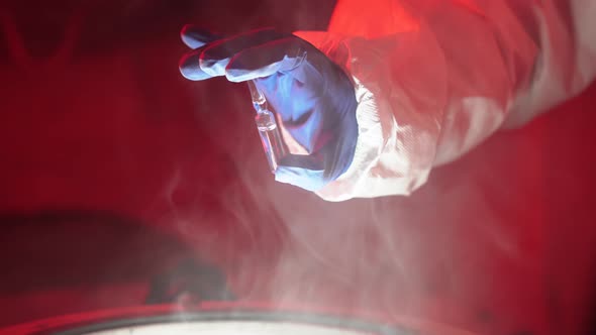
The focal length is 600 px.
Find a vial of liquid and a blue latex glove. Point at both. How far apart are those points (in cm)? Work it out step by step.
Vial of liquid: pixel (267, 128), depth ≈ 42.0 cm
Blue latex glove: pixel (287, 96), depth ≈ 45.4 cm
Offset across the image ≈ 3.0 cm
Depth offset = 45.4 − 42.0 = 3.4 cm
Distance = √(offset across the image² + depth offset²) = √(3.0² + 3.4²) = 4.5 cm
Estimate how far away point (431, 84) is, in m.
0.45
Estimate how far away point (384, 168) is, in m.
0.46
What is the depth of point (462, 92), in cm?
47.4
